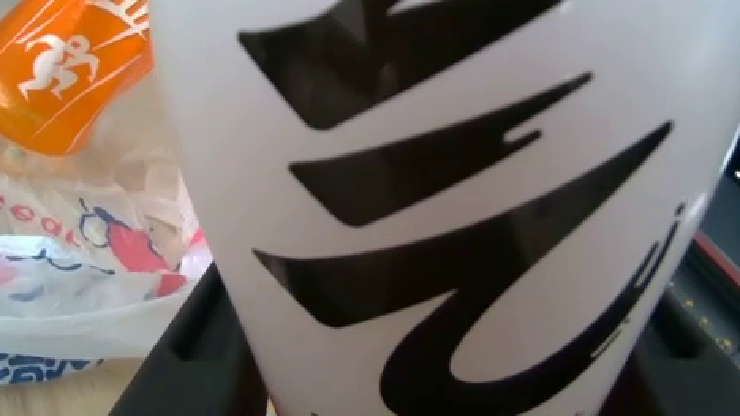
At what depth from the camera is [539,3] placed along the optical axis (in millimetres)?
43

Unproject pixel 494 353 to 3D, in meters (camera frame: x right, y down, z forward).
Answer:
(0.015, 0.018, 0.061)

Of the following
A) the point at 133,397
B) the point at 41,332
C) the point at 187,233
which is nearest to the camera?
the point at 133,397

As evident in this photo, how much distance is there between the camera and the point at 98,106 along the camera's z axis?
27.6 centimetres

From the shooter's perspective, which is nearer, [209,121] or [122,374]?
[209,121]

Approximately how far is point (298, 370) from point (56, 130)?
25.9cm

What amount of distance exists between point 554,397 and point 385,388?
0.076 ft

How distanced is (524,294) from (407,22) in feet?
0.104

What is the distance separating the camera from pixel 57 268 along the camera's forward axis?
16.9cm

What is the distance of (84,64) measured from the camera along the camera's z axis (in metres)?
0.259

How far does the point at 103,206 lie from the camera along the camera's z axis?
31.9cm

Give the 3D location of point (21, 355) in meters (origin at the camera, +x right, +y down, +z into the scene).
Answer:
(-0.122, 0.051, 0.180)

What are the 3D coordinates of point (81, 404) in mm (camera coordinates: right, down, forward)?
(-116, 79, 207)

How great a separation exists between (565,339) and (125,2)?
26.1cm

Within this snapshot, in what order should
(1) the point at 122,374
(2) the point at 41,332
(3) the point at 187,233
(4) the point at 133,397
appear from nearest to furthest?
(4) the point at 133,397 < (2) the point at 41,332 < (1) the point at 122,374 < (3) the point at 187,233

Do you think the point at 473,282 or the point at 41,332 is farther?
the point at 41,332

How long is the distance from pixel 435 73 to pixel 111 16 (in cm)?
25.7

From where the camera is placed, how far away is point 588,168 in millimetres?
50

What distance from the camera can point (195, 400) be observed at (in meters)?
0.072

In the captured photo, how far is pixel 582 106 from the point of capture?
0.047 m

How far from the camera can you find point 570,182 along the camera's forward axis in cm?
5.0
